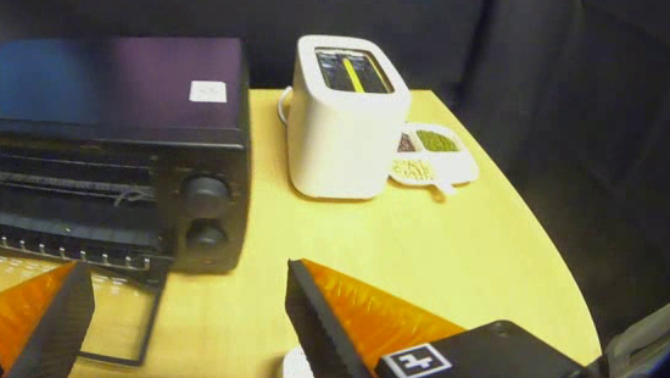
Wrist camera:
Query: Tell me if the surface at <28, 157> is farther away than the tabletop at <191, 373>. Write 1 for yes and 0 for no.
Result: 1
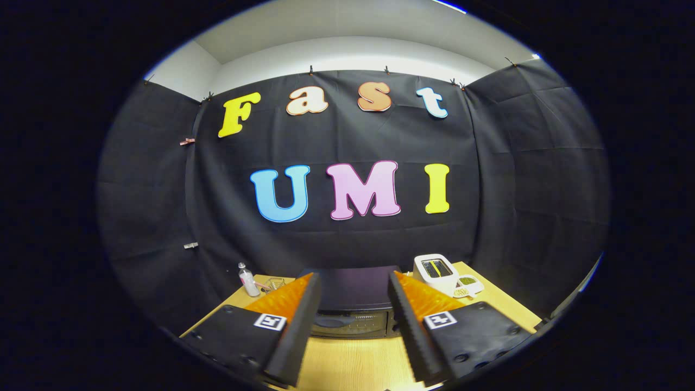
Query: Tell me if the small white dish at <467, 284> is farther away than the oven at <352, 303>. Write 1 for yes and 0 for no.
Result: 1
